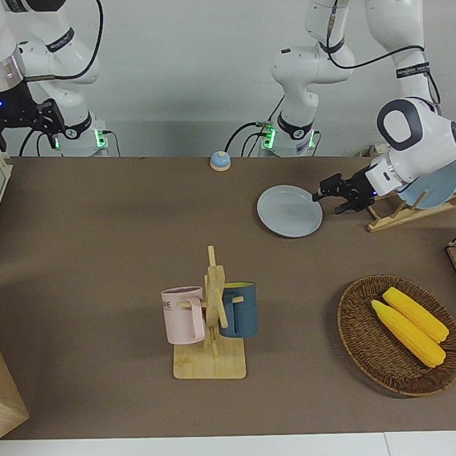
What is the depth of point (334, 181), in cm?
96.1
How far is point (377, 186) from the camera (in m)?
0.86
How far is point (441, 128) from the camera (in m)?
0.80
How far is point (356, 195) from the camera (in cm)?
98.9
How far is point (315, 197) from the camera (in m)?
1.02
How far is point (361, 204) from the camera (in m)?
1.03
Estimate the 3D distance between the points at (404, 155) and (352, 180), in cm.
13.2
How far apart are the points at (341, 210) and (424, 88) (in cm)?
34.5
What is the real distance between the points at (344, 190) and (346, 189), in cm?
0.7
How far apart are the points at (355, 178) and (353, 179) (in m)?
0.005
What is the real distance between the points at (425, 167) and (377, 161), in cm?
9.7
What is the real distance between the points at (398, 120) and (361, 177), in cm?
15.4
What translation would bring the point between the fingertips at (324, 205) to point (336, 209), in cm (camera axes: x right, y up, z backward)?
3.9, -1.1, -1.6
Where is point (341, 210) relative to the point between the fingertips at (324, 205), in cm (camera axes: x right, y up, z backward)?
4.6, -1.4, -0.2
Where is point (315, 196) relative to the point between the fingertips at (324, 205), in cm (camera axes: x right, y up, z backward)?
-3.7, 2.3, 3.4
